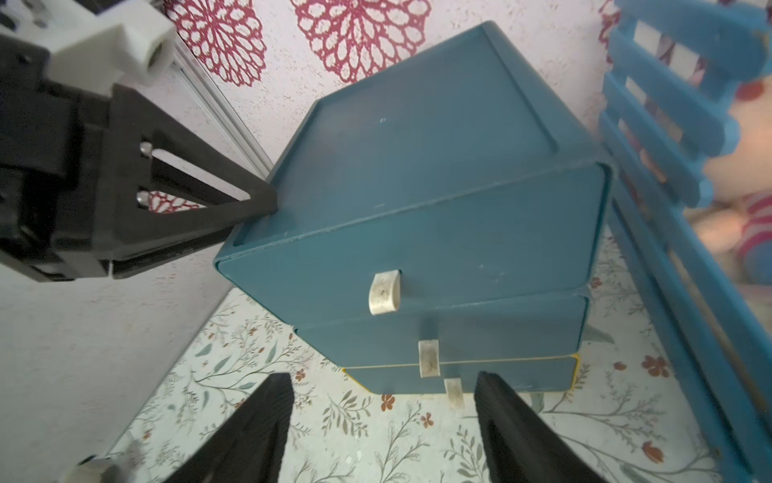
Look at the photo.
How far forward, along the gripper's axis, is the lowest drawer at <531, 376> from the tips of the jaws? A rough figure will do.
Roughly 8 cm
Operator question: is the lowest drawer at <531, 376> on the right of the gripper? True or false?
True
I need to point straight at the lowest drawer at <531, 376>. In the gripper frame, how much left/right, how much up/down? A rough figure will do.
12 cm right, then 10 cm down
